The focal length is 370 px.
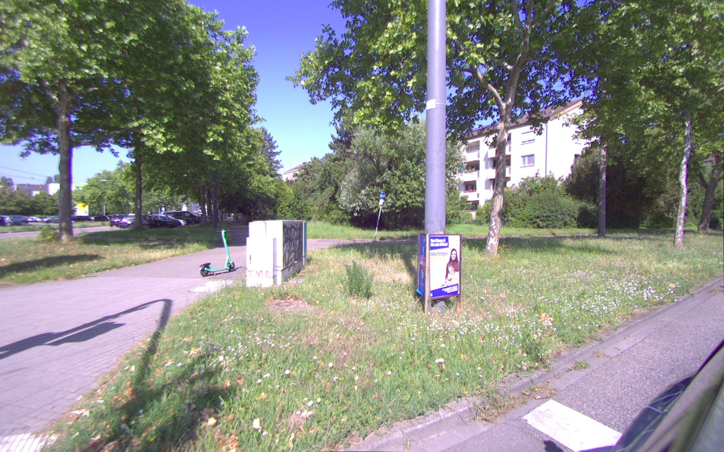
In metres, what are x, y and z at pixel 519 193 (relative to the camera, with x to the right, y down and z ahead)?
(15.71, -2.67, 36.24)

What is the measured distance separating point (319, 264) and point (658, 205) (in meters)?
50.1

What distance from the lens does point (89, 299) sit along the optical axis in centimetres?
707

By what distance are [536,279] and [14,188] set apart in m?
92.7

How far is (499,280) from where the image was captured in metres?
8.03

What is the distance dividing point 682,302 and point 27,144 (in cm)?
2886

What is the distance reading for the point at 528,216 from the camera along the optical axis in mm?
34618

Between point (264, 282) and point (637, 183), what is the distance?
1656 inches

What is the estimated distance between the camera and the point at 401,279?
809 cm

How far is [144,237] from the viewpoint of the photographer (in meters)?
22.1

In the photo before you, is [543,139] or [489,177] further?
[489,177]

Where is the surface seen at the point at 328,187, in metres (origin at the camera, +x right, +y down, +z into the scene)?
(-2.69, -3.07, 35.04)

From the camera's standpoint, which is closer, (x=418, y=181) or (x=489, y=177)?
(x=418, y=181)

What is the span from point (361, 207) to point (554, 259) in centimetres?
1922

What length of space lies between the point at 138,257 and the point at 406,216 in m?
21.0

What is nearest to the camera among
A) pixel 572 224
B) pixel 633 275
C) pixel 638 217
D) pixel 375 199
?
pixel 633 275

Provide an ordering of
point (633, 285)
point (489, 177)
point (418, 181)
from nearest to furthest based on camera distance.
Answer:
point (633, 285)
point (418, 181)
point (489, 177)

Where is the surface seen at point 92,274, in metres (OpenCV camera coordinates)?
(-7.52, 1.45, 10.63)

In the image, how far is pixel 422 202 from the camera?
101 ft

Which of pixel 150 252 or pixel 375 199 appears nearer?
pixel 150 252

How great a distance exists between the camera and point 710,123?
21.4 metres

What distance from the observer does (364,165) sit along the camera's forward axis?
96.0 ft

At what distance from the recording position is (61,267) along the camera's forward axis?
10.7 m
